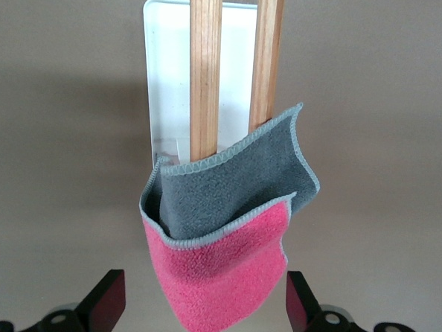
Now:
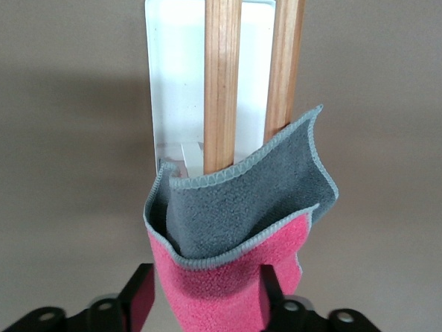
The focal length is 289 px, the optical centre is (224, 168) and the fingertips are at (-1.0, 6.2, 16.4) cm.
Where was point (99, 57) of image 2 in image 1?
[101, 58]
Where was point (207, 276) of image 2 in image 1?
[192, 254]
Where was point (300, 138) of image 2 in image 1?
[282, 133]
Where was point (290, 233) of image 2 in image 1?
[270, 219]
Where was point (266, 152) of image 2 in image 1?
[246, 144]
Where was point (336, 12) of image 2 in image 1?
[323, 18]
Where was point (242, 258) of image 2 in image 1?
[224, 239]
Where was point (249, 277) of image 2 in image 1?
[231, 257]
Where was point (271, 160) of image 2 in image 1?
[252, 151]
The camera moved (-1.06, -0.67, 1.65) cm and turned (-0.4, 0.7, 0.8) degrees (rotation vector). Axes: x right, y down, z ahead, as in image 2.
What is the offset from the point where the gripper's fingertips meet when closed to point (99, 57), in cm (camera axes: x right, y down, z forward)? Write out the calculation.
Same point in image 1: (101, 58)
Lens distortion: small
Corrected for the turn = (101, 58) rotated by (0.4, -0.7, -0.8) degrees = (95, 57)
Parallax in x = 95 − 99 = -4 px, too small to triangulate
Depth by eye ≈ 22.0 cm
Right of the camera = (x − centre x) × depth ÷ focal length = (99 − 224) × 22.0 ÷ 289 = -9.5 cm
Down from the camera = (y − centre y) × depth ÷ focal length = (57 − 168) × 22.0 ÷ 289 = -8.4 cm
Offset = (right, down, depth) − fingertips = (-9.5, -8.4, 22.0) − (-1.0, 6.2, 16.4) = (-8.5, -14.6, 5.6) cm
Between the fingers? no
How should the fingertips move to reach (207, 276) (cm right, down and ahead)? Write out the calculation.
Same point in image 1: (192, 254)
Lens distortion: small
Corrected for the turn = (192, 254) rotated by (0.4, -0.7, -0.8) degrees = (190, 252)
Parallax in y = 252 − 276 = -24 px
Pixels from centre = 252 − 168 = 84 px
Depth = (focal length × move down − pixels from centre × move ahead) ÷ parallax = (289 × (-0.67) − 84 × 1.65) ÷ (-24) = (-193.63 − 138.6) ÷ (-24) = -332.23 ÷ (-24) = 13.8 cm
Right of the camera = (x − centre x) × depth ÷ focal length = (207 − 224) × 13.8 ÷ 289 = -0.8 cm
Down from the camera = (y − centre y) × depth ÷ focal length = (276 − 168) × 13.8 ÷ 289 = 5.2 cm
Offset = (right, down, depth) − fingertips = (-0.8, 5.2, 13.8) − (-1.0, 6.2, 16.4) = (0.2, -1.0, -2.6) cm
Between the fingers? maybe
